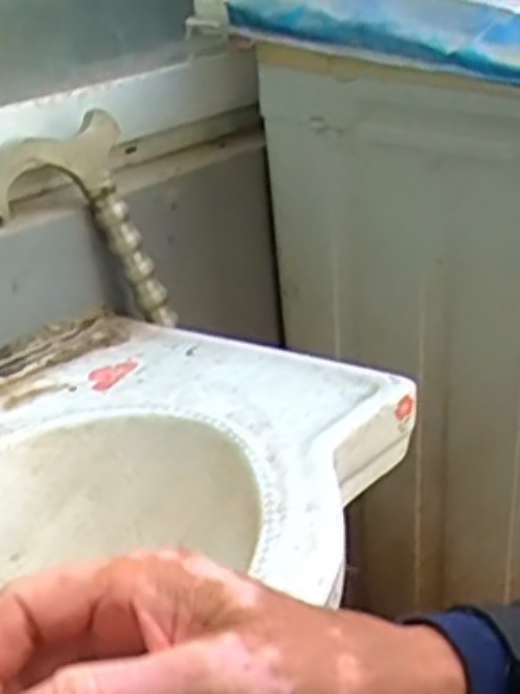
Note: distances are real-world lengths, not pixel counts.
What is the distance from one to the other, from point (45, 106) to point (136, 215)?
12.9 cm

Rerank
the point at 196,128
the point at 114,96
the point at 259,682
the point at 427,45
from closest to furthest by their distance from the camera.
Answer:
the point at 259,682 < the point at 427,45 < the point at 114,96 < the point at 196,128

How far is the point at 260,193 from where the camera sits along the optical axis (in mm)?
1042

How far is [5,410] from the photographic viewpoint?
29.16 inches

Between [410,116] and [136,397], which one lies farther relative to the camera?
[410,116]

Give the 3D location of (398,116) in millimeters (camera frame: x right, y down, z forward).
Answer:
(122, -201, 858)

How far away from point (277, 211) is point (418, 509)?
366mm

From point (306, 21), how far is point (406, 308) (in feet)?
1.021

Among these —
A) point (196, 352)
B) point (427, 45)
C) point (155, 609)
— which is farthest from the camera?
point (196, 352)

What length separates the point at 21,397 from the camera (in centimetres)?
76.4

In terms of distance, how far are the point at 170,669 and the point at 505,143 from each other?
2.001 ft

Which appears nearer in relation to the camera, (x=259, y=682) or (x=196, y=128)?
(x=259, y=682)

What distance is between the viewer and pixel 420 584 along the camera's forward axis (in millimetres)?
1091

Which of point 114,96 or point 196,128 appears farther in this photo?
point 196,128

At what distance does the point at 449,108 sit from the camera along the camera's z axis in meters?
0.807

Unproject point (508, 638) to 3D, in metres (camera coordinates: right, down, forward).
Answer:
(0.081, 0.095, 0.302)

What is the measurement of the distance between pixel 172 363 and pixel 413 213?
281 mm

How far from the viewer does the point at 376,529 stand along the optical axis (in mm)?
1135

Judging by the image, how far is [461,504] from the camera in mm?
1044

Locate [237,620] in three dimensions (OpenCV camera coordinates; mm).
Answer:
(-7, 82, 278)

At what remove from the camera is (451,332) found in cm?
94.9

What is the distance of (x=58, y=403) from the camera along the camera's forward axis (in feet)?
2.440

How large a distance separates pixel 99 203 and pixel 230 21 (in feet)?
0.619
